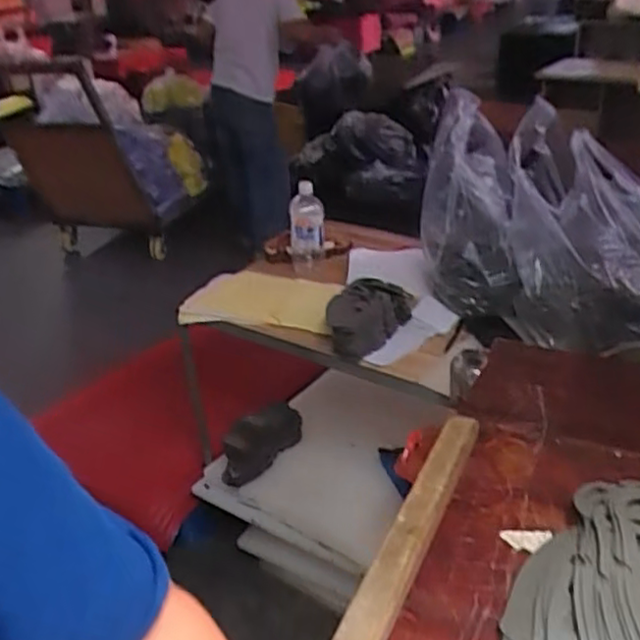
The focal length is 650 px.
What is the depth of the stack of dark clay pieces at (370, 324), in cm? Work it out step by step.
Endpoints: (335, 352), (400, 287)
Real span ≈ 18.2 cm
Apparent span = √((400 − 335)² + (352 − 287)²) = 92 px
Depth = focal length × real span / apparent span = 650 × 18.2 / 92 = 128.6 cm
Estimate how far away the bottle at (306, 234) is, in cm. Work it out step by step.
Endpoints: (306, 180), (308, 276)
Real span ≈ 21.7 cm
Apparent span = √((308 − 306)² + (276 − 180)²) = 96 px
Depth = focal length × real span / apparent span = 650 × 21.7 / 96 = 146.9 cm
